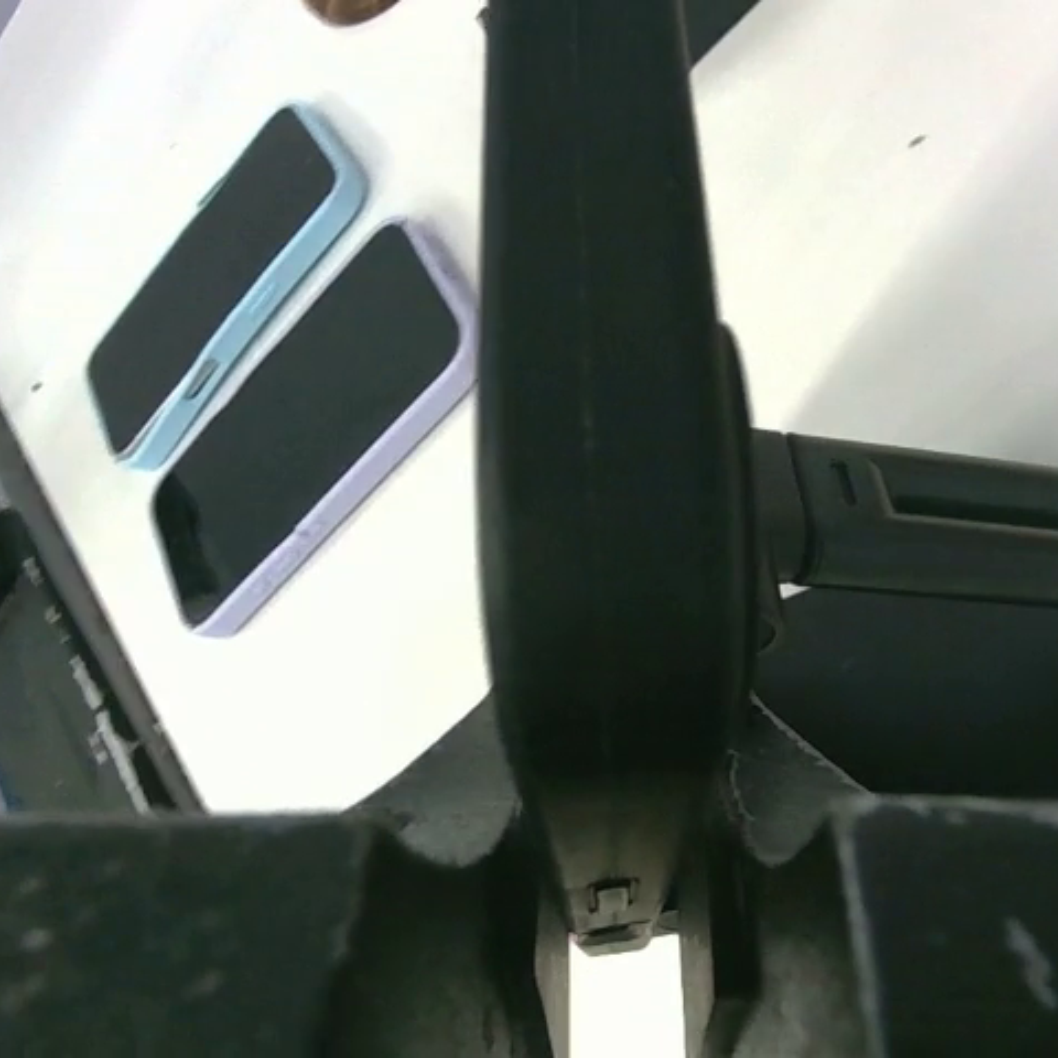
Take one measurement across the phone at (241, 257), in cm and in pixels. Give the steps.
Actual size ≈ 14.9 cm
Edge pixels: (106, 432), (336, 135)
Apparent size = √((336 − 106)² + (432 − 135)²) = 376 px
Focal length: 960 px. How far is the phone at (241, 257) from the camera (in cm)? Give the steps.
Depth = focal length × actual size ÷ apparent size = 960 × 14.9 ÷ 376 = 38.0 cm
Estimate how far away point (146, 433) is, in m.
0.367
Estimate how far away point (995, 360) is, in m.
0.212
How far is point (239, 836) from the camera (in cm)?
3.4
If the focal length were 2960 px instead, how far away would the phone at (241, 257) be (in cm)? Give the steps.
Depth = focal length × actual size ÷ apparent size = 2960 × 14.9 ÷ 376 = 117.3 cm
